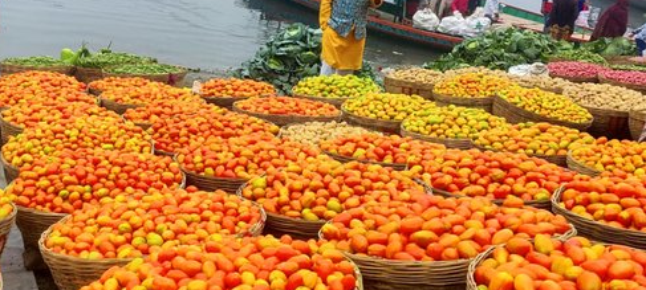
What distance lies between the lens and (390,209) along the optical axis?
3.23 metres

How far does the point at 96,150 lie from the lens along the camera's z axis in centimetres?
433

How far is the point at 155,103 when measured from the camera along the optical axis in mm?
5975

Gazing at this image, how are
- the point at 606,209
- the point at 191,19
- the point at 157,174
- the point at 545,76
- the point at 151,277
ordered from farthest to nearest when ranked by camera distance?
1. the point at 191,19
2. the point at 545,76
3. the point at 157,174
4. the point at 606,209
5. the point at 151,277

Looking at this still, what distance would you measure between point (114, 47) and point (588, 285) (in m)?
17.8

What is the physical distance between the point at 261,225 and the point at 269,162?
997 millimetres

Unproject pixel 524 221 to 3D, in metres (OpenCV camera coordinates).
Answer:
(0.91, 0.35, 3.16)

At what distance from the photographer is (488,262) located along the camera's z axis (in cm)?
269

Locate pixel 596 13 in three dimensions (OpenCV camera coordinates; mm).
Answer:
(10115, -4885, 26119)

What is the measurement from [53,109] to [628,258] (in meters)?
4.42

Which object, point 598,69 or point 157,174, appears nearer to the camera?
point 157,174

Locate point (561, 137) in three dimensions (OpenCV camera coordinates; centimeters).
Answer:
(177, -6, 523)

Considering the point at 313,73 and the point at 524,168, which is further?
the point at 313,73

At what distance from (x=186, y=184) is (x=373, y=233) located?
1752 millimetres

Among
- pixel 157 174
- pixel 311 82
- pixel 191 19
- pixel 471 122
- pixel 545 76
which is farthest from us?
pixel 191 19

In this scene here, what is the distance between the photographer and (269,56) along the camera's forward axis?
10.2 metres

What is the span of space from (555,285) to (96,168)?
265 centimetres

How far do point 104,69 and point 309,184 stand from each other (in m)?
5.13

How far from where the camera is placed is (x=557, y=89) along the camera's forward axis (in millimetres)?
7934

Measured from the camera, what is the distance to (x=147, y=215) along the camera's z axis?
3242mm

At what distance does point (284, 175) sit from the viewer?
151 inches

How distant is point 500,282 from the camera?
8.10ft

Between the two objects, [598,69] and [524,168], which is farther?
[598,69]
